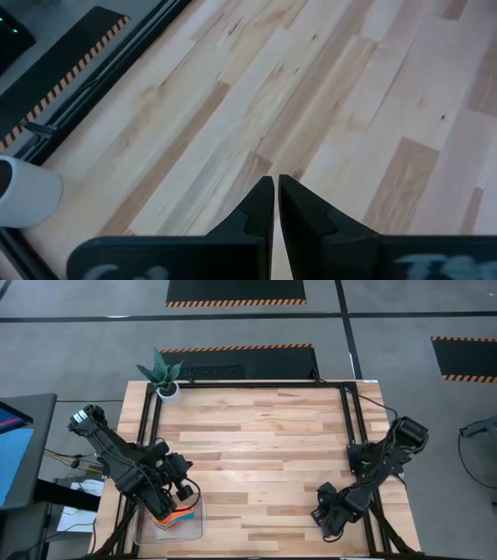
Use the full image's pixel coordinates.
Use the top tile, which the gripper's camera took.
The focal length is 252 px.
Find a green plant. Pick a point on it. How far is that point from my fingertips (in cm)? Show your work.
Where the fingertips would meet: at (274, 187), depth ≈ 11.0 cm
Green plant: at (28, 191), depth ≈ 35.9 cm
Ahead = object depth − fingertip depth = 35.9 − 11.0 = 24.9 cm
Right of the fingertips ≈ -33.2 cm
Down from the fingertips ≈ 5.0 cm
Total distance = √(ahead² + right² + down²) = √(24.9² + (-33.2)² + 5.0²) = 41.8 cm
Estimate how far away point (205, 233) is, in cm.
33.4
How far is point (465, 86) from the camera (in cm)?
34.2
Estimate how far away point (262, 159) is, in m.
0.360
